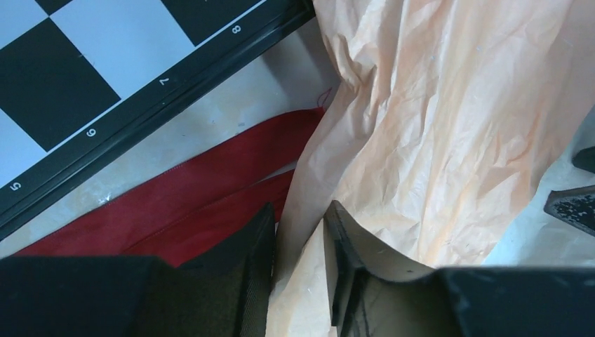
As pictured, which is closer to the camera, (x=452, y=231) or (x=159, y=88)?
(x=159, y=88)

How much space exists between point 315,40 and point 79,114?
10.7cm

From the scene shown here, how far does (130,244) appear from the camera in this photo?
0.498ft

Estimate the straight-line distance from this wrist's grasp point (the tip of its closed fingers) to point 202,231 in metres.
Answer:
0.05

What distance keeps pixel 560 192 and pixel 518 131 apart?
0.126ft

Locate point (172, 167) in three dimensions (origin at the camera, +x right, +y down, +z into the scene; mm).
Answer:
(-64, -1, 149)

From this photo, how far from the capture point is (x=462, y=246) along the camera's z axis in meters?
0.18

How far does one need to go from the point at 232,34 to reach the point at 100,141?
2.70 inches

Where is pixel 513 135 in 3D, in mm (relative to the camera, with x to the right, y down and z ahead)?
(118, -18, 167)

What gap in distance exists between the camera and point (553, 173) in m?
0.20

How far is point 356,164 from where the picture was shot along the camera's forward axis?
136 mm

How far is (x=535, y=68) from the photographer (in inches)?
6.20

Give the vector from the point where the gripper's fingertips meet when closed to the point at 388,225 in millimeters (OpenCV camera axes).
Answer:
(42, 9, 0)

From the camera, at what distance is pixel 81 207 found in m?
0.14

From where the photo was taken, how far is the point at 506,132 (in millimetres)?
166

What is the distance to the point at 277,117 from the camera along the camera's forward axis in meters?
0.15

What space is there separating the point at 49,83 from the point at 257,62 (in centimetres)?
8.3

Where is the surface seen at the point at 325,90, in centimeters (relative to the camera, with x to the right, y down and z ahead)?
(1.2, -4.0, 15.7)

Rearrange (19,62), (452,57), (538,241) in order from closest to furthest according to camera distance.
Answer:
(19,62) < (452,57) < (538,241)

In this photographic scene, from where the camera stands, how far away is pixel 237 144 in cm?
15.2

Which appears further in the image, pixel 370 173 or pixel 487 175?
pixel 487 175

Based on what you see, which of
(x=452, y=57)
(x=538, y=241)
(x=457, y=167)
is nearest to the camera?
(x=452, y=57)

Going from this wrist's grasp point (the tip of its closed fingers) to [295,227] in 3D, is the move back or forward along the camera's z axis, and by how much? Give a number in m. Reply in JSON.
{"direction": "back", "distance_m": 0.021}

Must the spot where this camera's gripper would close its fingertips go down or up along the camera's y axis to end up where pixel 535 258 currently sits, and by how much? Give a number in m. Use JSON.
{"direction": "down", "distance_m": 0.044}

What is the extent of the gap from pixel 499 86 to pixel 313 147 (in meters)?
0.11

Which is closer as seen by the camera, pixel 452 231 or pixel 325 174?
pixel 325 174

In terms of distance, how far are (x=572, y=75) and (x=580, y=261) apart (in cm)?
14.1
